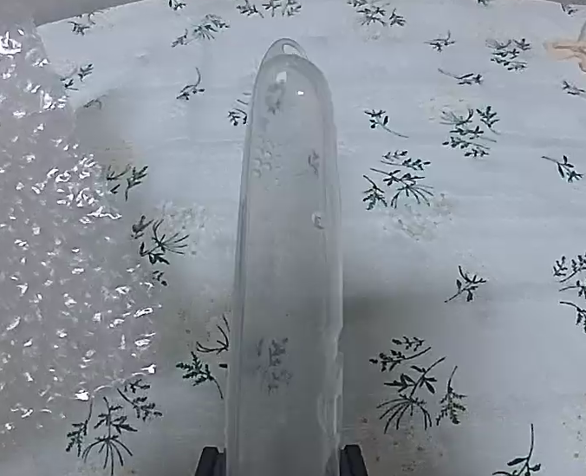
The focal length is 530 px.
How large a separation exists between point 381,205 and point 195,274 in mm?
97

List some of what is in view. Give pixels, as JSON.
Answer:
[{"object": "long clear inflated air pillow", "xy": [286, 324]}]

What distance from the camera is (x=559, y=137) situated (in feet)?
0.950

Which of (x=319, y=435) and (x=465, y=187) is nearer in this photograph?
(x=319, y=435)

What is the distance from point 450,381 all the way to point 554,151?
160 millimetres

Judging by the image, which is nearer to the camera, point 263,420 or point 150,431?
point 263,420

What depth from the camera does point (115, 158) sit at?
0.297 m

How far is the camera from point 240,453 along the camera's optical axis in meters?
0.119

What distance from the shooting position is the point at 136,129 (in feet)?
1.016

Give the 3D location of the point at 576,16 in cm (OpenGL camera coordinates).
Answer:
(23.2, 19.6, -37.6)

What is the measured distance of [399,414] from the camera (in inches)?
7.93

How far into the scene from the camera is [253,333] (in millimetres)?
130

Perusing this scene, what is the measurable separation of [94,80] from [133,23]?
0.227 ft

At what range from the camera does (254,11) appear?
1.250ft

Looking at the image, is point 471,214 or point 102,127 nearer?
point 471,214

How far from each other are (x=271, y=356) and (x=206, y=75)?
0.836ft

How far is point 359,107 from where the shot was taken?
0.309m

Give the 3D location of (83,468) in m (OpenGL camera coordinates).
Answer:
(-0.088, -0.093, -0.194)
